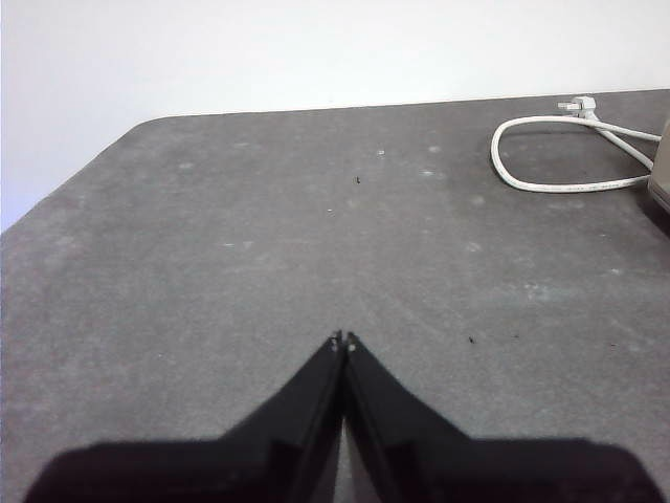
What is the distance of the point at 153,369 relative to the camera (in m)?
0.30

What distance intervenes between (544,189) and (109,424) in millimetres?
411

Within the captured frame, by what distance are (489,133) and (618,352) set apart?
0.39 m

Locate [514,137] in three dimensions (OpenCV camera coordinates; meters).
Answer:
(0.212, -0.141, 0.590)

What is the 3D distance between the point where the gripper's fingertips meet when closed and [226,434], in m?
0.15

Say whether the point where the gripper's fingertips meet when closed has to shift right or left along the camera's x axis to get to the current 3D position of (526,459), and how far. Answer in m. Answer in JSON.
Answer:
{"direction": "right", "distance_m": 0.021}

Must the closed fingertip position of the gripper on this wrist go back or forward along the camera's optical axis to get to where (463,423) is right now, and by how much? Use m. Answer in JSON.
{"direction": "forward", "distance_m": 0.117}

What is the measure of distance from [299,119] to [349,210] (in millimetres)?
307

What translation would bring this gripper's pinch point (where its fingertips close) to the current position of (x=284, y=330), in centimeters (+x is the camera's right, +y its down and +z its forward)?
(-3.9, 2.6, 18.7)

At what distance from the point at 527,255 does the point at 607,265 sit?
0.184 feet

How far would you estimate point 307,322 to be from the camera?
0.32 metres

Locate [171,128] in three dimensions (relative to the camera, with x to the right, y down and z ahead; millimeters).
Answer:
(-257, -185, 714)

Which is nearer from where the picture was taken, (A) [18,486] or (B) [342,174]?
(A) [18,486]

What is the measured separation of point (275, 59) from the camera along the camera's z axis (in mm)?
715

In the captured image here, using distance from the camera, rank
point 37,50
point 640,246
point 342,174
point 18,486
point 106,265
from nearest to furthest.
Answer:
point 18,486
point 640,246
point 106,265
point 342,174
point 37,50

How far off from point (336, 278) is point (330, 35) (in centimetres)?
47.2

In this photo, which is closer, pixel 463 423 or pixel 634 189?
pixel 463 423

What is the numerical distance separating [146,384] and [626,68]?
2.579ft

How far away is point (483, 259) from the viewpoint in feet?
1.23

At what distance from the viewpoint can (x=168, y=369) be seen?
29.7 centimetres

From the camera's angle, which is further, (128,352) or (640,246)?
(640,246)

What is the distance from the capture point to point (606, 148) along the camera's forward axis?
21.31 inches

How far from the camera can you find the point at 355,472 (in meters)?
0.11

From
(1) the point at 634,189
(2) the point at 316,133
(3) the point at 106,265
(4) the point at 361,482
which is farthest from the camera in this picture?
(2) the point at 316,133

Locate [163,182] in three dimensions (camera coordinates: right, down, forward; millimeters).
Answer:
(-204, -79, 543)

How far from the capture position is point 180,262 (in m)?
0.40

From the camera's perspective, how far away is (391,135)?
2.058ft
